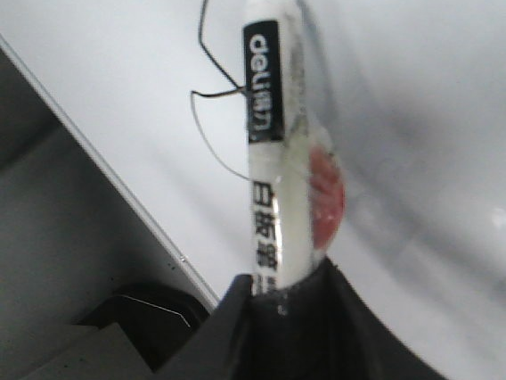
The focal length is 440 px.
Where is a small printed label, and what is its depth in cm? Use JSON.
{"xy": [264, 89], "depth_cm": 10.3}
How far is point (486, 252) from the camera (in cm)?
12.7
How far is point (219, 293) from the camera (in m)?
0.32
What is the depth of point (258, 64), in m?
0.10
